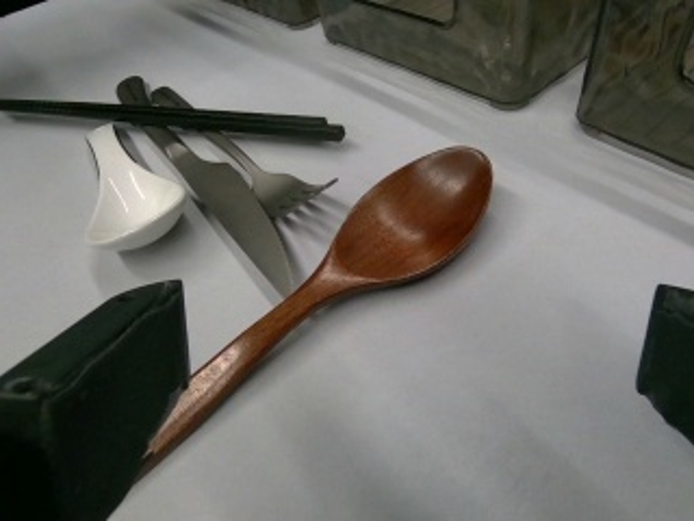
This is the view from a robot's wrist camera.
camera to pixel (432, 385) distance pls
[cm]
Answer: 13.6 centimetres
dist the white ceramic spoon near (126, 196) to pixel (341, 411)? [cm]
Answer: 13.5 centimetres
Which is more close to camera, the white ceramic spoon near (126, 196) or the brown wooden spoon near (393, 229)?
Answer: The brown wooden spoon
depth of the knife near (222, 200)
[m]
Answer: 0.204 metres
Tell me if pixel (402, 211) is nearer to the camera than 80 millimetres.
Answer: No
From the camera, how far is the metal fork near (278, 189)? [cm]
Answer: 20.4 centimetres
